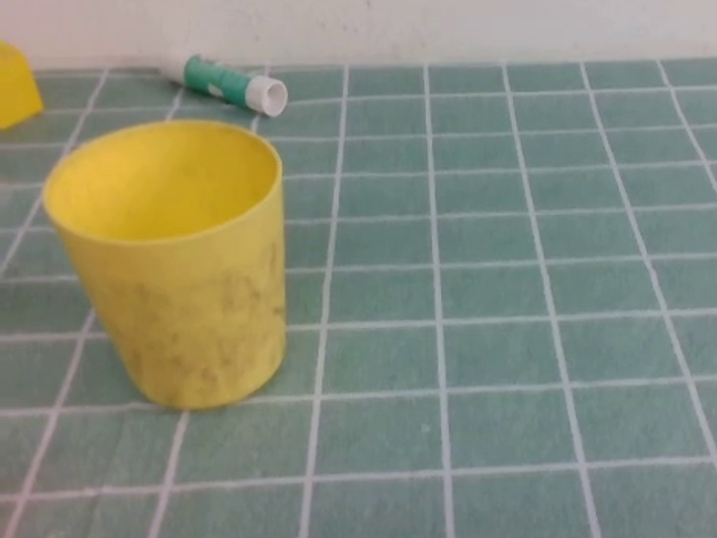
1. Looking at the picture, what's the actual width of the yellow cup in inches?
Approximately 2.8 inches
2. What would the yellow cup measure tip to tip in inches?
Approximately 4.3 inches
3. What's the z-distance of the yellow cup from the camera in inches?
Approximately 11.8 inches
